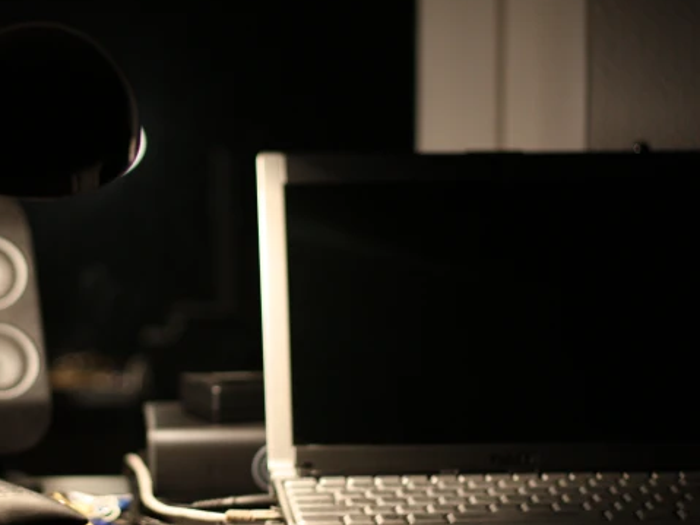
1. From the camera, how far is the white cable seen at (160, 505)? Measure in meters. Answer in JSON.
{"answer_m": 1.43}
